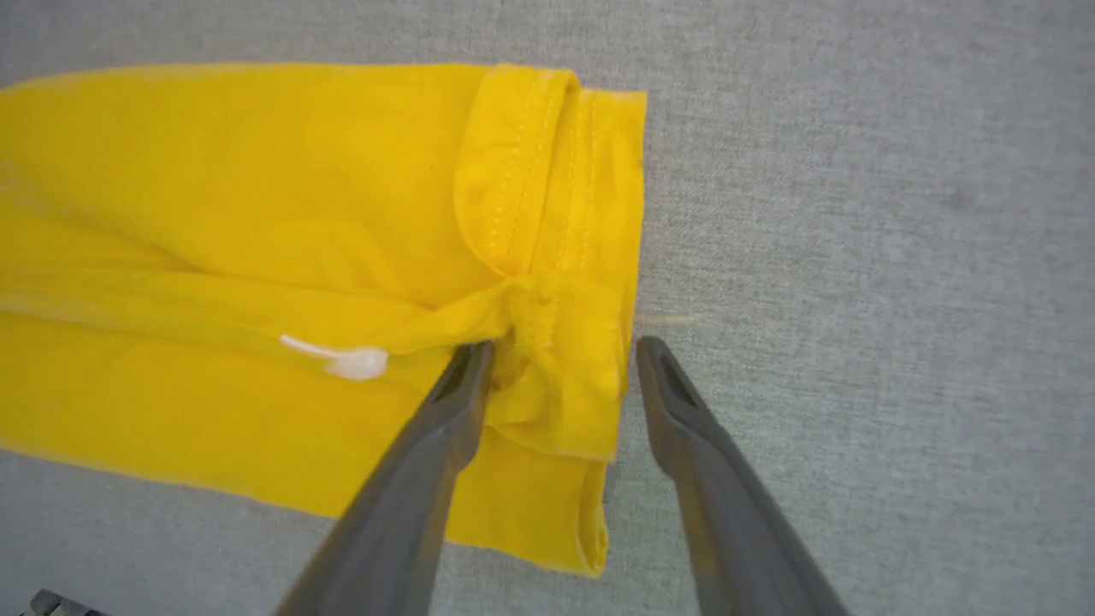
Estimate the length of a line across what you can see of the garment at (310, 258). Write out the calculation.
Actual size ≈ 12.7 cm
Edge pixels: (289, 507), (328, 66)
Apparent size = sqrt((328 - 289)^2 + (507 - 66)^2) = 443 px
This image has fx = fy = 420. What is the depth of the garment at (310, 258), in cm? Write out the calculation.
Depth = focal length * actual size / apparent size = 420 * 12.7 / 443 = 12.0 cm
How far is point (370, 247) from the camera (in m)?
0.112
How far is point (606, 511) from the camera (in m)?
0.111
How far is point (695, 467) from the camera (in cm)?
7.1
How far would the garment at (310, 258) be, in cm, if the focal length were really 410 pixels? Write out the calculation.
Depth = focal length * actual size / apparent size = 410 * 12.7 / 443 = 11.8 cm
